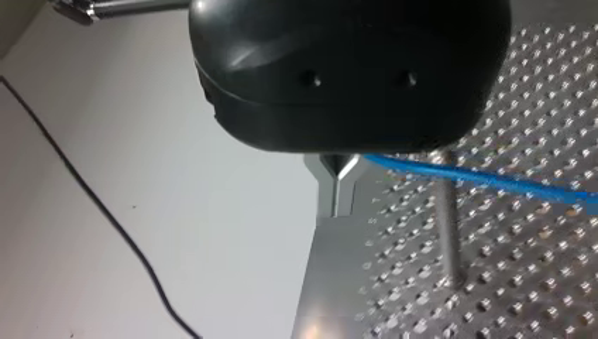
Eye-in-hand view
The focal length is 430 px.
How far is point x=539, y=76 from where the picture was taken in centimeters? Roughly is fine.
38 cm
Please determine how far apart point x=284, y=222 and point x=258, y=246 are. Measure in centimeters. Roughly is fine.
3 cm
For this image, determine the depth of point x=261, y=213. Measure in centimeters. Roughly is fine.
39 cm
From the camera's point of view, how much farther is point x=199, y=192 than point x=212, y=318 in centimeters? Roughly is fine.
8 cm
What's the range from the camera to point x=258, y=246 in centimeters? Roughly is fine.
38 cm
